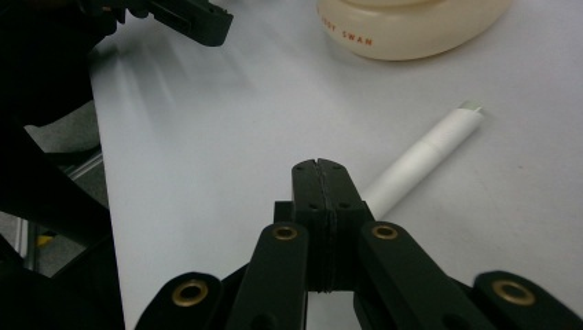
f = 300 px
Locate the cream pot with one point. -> (413, 26)
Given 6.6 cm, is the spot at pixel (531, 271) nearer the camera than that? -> no
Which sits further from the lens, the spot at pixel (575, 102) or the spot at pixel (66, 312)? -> spot at pixel (66, 312)
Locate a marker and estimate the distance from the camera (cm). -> (422, 158), 12.6 cm
